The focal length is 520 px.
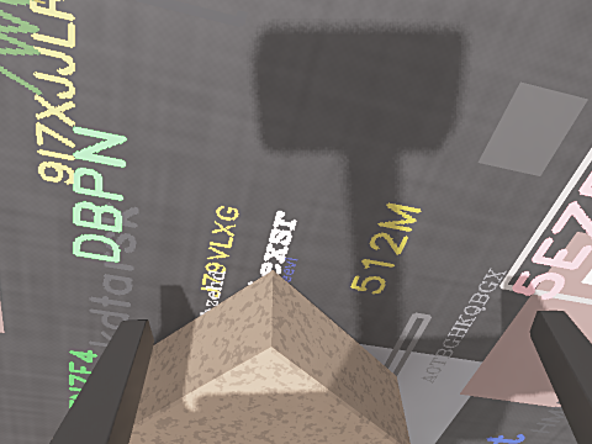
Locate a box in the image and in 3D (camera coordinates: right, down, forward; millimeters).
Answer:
(267, 379), at (-8, 42, 140)

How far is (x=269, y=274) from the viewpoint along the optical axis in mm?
156

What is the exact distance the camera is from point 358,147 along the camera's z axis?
13.2 centimetres

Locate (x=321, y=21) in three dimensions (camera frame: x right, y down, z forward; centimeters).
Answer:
(0.5, -4.3, 11.3)

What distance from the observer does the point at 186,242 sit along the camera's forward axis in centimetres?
15.0

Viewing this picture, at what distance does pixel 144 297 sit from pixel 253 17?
0.302 ft

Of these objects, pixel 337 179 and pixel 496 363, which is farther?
pixel 496 363

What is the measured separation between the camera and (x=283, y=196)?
0.141 m

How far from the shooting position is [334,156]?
0.134 meters

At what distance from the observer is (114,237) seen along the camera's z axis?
0.148 meters

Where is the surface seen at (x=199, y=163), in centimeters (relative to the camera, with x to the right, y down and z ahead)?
(-2.5, -1.5, 13.4)

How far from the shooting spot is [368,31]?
0.115 m

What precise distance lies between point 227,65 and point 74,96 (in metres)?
0.037

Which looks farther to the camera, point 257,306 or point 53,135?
point 257,306

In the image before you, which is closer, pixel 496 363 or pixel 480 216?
pixel 480 216

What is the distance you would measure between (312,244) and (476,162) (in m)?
0.050

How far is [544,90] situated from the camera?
0.124 m

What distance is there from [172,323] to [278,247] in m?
0.047
